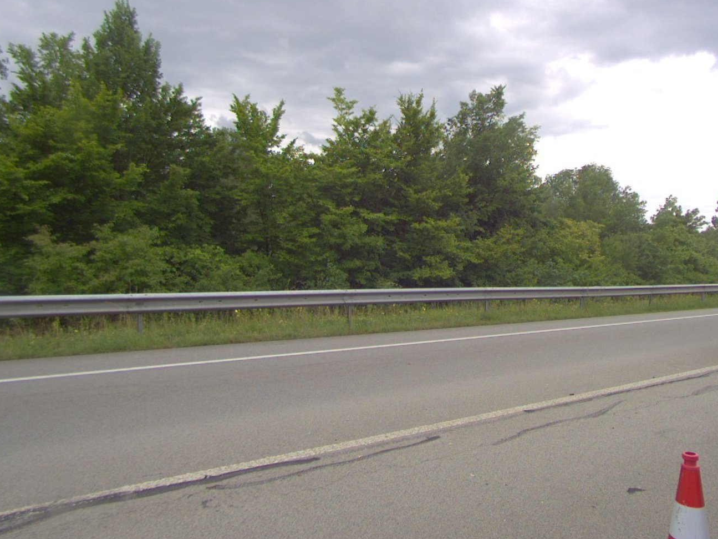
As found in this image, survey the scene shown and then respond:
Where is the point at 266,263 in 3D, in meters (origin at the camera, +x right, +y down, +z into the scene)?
(-2.43, -0.16, 14.79)

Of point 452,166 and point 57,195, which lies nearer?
point 57,195

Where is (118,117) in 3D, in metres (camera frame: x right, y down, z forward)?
(-7.02, -4.29, 16.48)

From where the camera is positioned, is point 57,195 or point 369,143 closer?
point 57,195

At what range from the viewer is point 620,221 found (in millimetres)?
35375

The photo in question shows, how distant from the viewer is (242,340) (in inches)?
357

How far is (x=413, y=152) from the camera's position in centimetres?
1931

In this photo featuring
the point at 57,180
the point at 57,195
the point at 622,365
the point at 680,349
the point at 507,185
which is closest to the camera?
the point at 622,365

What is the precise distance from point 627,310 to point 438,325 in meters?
7.42

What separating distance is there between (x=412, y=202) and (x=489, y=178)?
702 cm

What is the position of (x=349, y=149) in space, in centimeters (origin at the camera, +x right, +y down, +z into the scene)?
(-30, -392, 1849)

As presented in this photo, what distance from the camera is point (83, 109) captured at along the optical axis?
14.1m

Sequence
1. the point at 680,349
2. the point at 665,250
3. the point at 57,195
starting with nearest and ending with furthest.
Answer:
the point at 680,349 < the point at 57,195 < the point at 665,250

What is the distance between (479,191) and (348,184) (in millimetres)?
7324

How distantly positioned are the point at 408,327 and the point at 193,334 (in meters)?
4.05

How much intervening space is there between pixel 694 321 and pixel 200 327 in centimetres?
1142

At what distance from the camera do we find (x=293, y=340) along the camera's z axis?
9167mm

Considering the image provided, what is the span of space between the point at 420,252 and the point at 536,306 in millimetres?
4147

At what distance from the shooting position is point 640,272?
2498 cm

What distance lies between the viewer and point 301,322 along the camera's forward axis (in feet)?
38.8

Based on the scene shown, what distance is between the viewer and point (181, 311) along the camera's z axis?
11.4m

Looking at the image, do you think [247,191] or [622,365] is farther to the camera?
[247,191]

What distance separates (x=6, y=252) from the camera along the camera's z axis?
13076mm
